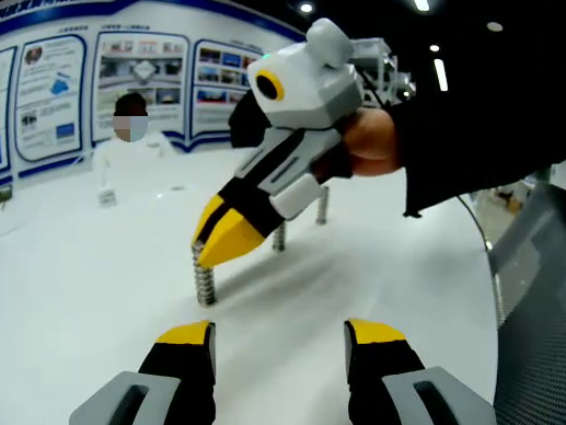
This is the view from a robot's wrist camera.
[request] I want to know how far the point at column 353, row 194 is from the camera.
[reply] about 52.0 centimeters
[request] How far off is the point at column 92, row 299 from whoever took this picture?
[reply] about 15.2 centimeters
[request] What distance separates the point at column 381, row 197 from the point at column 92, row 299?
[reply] about 56.1 centimeters
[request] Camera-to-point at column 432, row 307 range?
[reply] about 17.9 centimeters
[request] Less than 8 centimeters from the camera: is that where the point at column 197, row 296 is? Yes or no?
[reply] no
